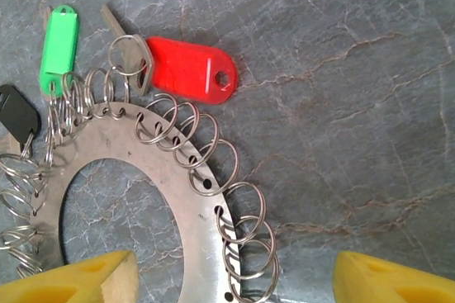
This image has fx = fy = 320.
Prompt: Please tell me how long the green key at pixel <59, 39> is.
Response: I'd put the green key at pixel <59, 39> at 4.9 cm.

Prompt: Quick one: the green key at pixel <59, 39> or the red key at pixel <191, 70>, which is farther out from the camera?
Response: The green key is further away.

